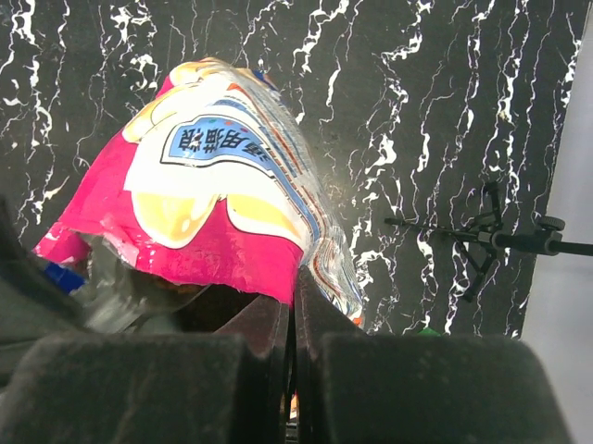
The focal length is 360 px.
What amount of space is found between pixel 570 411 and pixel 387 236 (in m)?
0.33

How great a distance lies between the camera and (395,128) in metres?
0.48

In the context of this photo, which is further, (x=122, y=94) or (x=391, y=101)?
(x=391, y=101)

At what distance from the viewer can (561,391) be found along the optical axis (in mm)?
477

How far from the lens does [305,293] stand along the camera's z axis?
0.11 metres

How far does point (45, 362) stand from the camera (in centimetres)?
3.2

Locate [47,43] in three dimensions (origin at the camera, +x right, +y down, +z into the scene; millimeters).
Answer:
(-281, -205, 405)

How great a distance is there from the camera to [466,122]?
1.627 feet

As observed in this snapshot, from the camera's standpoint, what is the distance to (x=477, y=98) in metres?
0.50

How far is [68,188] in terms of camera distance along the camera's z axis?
16.36 inches

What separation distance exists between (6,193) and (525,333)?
702mm

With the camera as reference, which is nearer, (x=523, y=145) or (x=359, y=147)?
(x=359, y=147)

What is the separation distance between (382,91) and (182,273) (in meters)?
0.42

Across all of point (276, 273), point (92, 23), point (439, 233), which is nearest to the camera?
point (276, 273)

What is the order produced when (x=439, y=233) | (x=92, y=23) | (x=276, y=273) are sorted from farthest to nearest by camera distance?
(x=439, y=233), (x=92, y=23), (x=276, y=273)

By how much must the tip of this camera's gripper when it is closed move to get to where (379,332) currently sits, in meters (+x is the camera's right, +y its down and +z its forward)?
(0.113, 0.124, 0.340)

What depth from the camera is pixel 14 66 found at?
1.315 ft

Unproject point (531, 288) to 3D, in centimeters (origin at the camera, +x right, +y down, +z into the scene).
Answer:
(34.3, 9.1, 52.6)

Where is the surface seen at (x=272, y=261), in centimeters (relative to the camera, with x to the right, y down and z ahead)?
(-0.8, 1.2, 12.5)

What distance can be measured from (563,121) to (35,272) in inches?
25.56

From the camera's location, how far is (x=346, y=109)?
467 mm

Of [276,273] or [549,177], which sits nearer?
[276,273]

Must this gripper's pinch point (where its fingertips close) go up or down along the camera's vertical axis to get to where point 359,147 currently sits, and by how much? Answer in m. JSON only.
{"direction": "up", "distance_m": 0.121}

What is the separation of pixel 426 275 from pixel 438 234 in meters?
0.06

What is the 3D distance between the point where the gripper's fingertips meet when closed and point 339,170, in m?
0.34

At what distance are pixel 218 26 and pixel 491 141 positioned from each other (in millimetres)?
393

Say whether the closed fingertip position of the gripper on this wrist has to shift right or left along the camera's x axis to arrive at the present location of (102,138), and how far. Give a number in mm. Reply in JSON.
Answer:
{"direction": "left", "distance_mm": 225}
